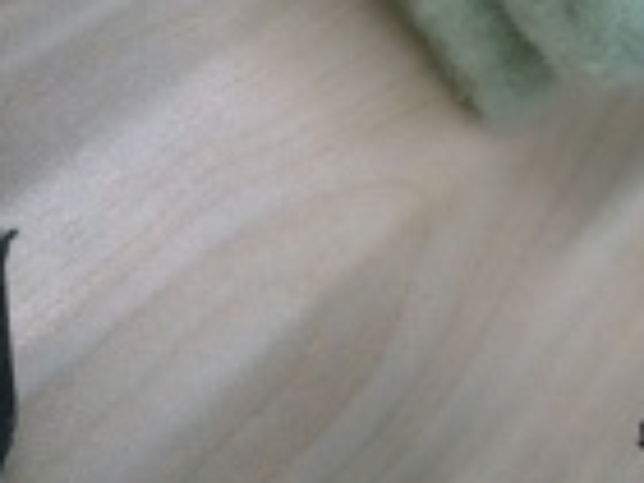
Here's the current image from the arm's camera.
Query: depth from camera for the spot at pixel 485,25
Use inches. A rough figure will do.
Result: From the viewpoint of this photo, the spot at pixel 485,25 is 6 in away.
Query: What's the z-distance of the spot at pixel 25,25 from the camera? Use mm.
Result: The spot at pixel 25,25 sits 133 mm from the camera.
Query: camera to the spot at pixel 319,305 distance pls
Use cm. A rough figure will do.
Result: The spot at pixel 319,305 has a depth from the camera of 13 cm.
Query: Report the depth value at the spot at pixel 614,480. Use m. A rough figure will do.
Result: From the viewpoint of this photo, the spot at pixel 614,480 is 0.13 m away.
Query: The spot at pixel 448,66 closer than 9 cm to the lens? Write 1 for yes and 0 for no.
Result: 0
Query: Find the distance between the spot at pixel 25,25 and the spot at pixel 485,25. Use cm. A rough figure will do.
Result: The spot at pixel 25,25 and the spot at pixel 485,25 sit about 6 cm from each other.
